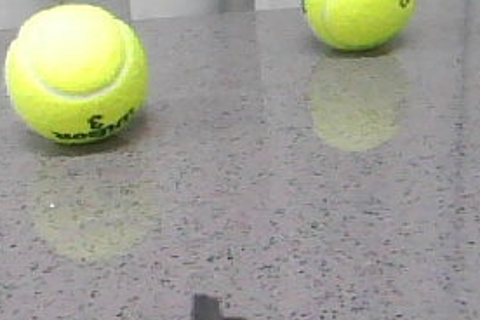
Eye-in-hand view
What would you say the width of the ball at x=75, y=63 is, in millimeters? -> about 66 millimeters
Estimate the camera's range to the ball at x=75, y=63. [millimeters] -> about 388 millimeters
